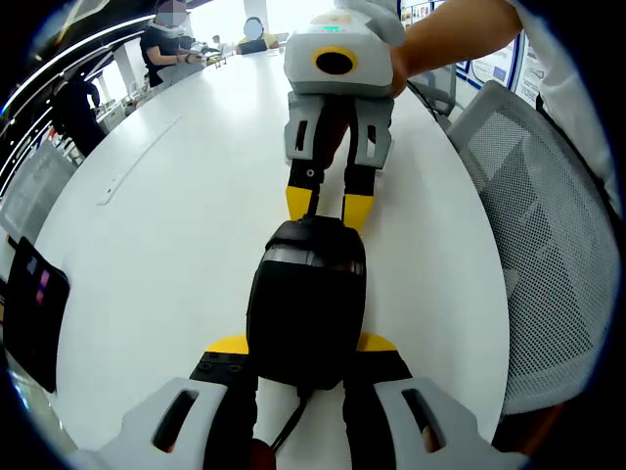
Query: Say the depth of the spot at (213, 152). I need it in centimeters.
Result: 27.1 centimeters
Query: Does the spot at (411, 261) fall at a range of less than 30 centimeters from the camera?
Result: yes
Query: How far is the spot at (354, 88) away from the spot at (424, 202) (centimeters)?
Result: 14.4 centimeters
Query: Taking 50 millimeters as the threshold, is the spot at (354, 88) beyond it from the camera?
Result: yes
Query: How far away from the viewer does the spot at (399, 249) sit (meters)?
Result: 0.174 meters
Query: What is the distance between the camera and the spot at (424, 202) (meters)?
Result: 0.201 meters
